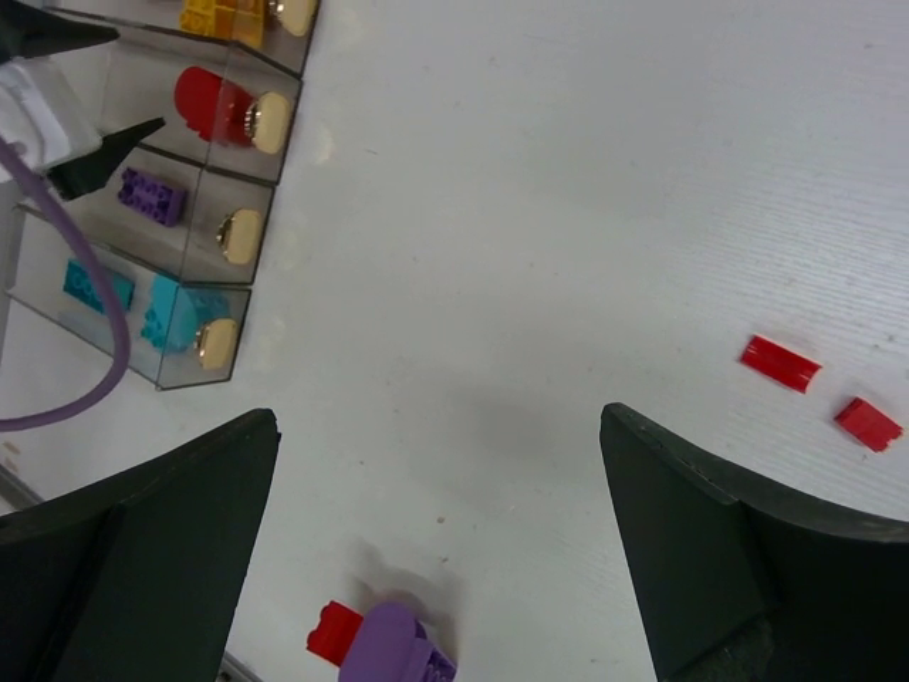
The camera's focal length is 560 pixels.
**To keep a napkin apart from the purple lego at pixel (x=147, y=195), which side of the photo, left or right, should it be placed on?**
right

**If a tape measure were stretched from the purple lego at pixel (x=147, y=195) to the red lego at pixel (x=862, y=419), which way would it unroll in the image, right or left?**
right

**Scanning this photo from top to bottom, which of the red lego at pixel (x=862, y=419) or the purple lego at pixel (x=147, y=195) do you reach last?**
the red lego

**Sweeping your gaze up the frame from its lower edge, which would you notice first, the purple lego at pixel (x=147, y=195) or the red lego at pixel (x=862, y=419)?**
the red lego

